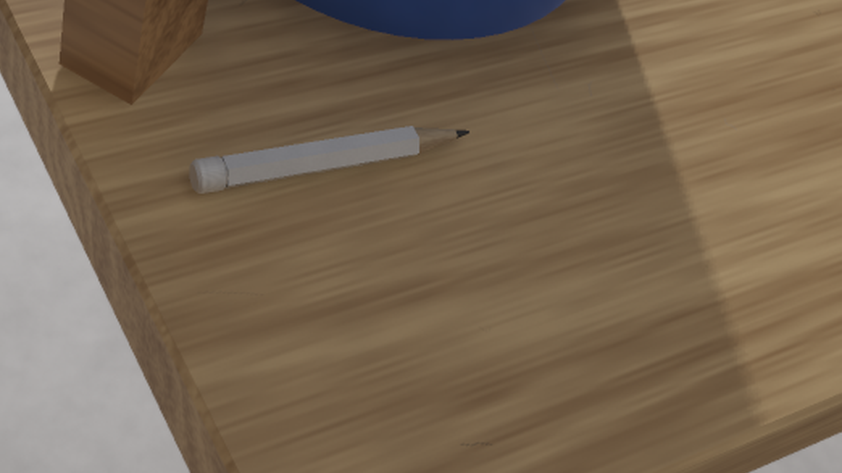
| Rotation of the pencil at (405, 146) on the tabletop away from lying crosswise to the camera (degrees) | 23 degrees |
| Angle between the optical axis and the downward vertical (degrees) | 41 degrees |
